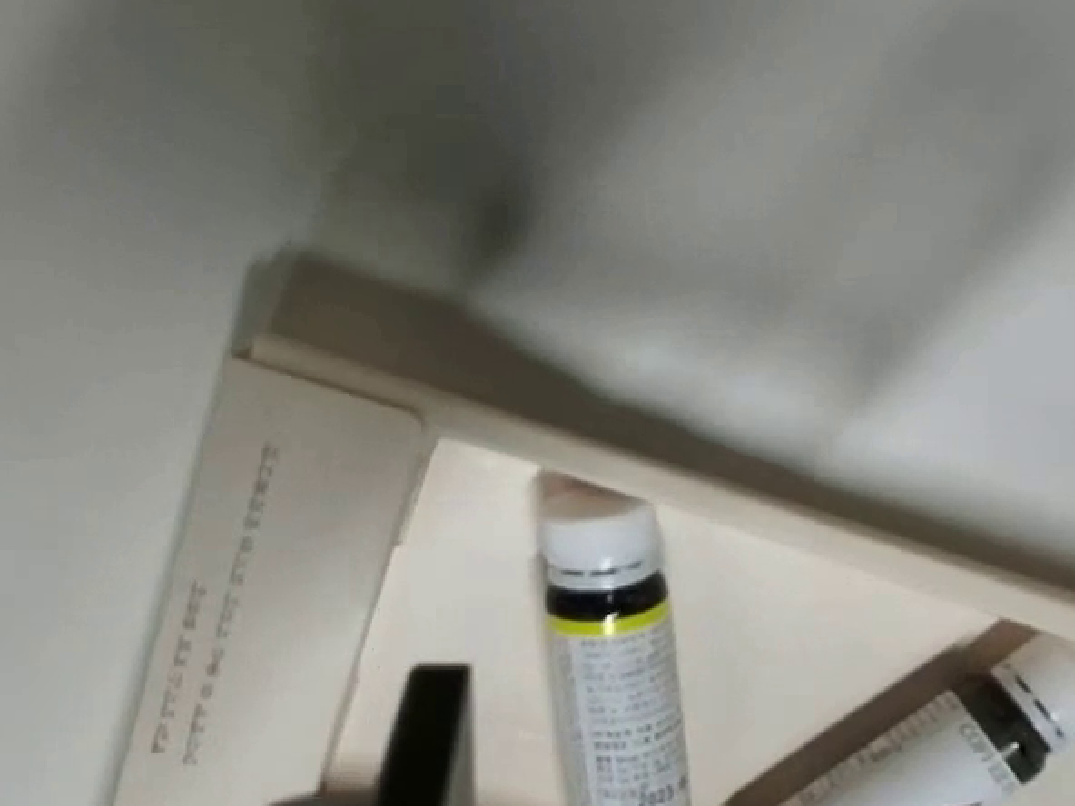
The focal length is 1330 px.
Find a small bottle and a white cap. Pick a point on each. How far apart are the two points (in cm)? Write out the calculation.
Small bottle: at (956, 757), depth ~ 27.2 cm
White cap: at (601, 540), depth ~ 25.6 cm
Offset in the image plane ~ 8.5 cm
Depth offset = 27.2 - 25.6 = 1.6 cm
Straight-line distance = sqrt(offset in the image plane**2 + depth offset**2) = sqrt(8.5**2 + 1.6**2) = 8.6 cm
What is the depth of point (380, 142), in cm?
23.9
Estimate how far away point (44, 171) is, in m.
0.235
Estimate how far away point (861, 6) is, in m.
0.239
